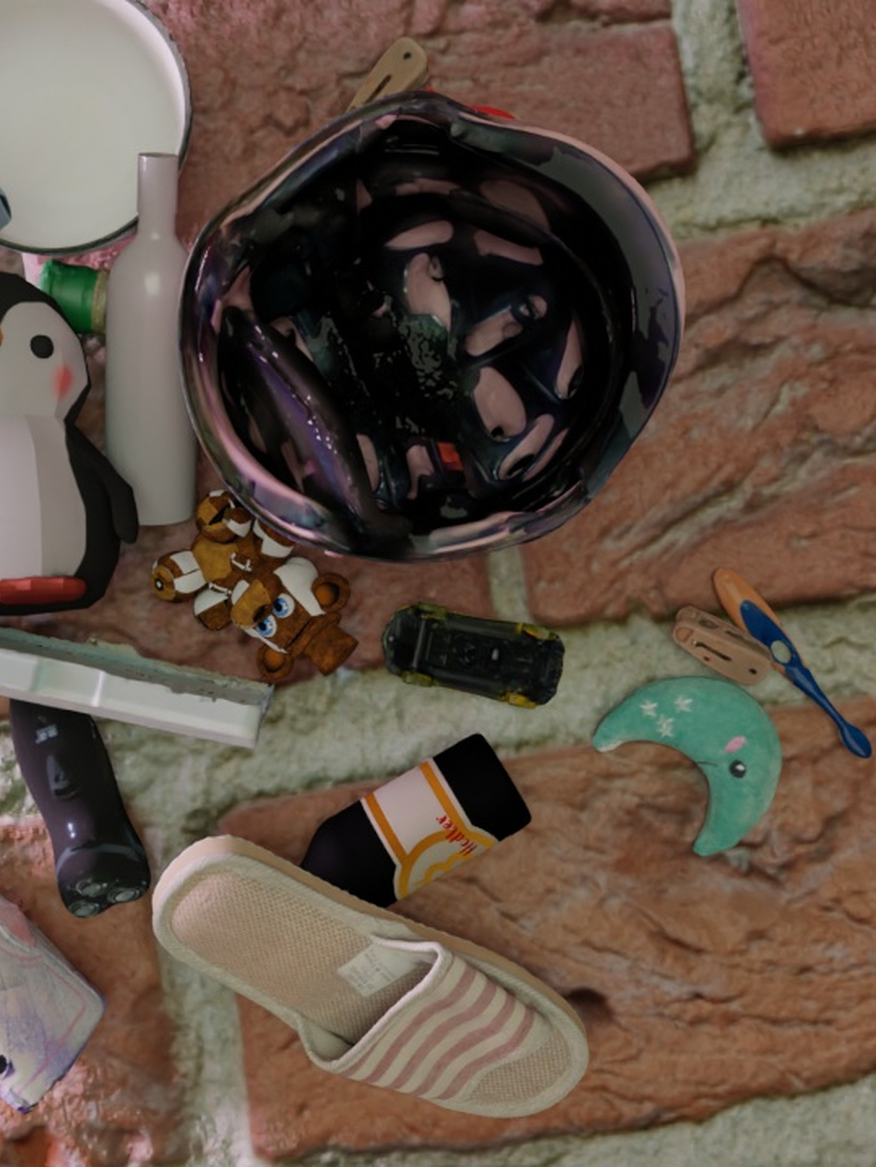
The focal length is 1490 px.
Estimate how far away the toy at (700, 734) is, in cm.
84.4
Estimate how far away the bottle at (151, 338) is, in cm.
80.8
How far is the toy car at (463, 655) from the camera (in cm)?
84.8
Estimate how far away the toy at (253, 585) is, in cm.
83.6
